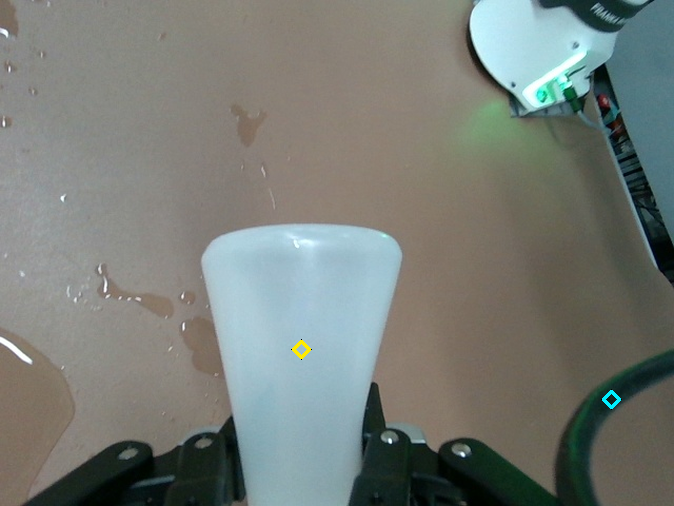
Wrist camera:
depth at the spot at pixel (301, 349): 117 millimeters
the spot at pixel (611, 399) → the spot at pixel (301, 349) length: 479 millimeters
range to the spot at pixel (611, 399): 451 millimeters
